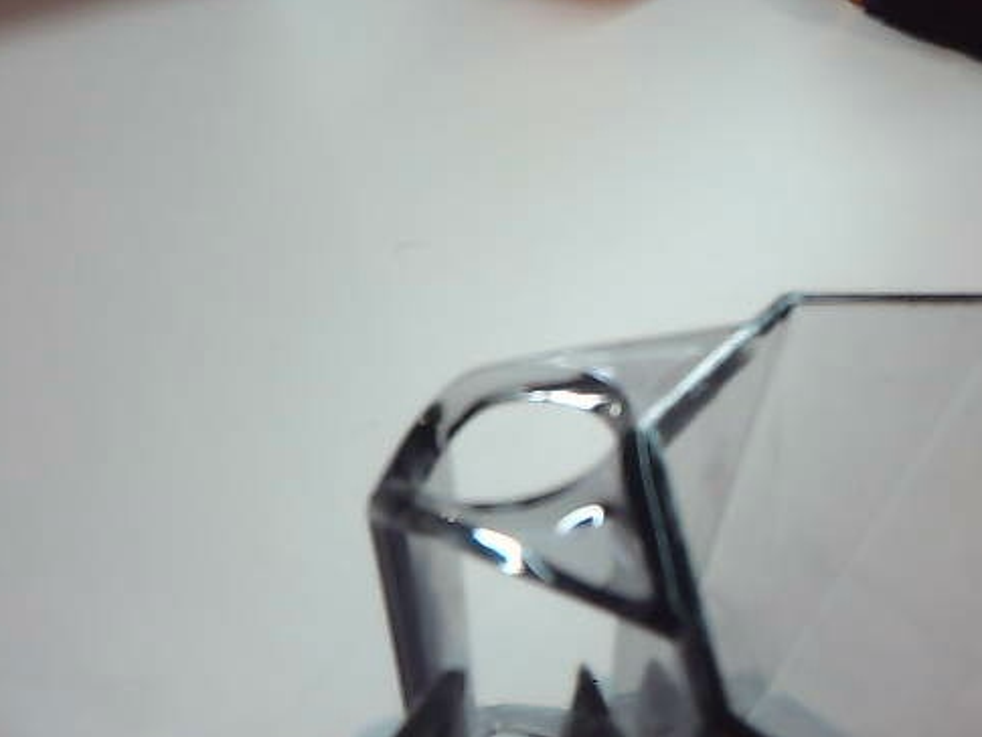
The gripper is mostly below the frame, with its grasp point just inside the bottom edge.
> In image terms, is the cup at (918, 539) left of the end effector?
no
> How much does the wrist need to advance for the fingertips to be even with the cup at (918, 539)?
Approximately 10.7 centimetres.
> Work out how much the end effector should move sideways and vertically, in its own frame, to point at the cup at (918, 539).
8.3 centimetres right, 7.2 centimetres down.
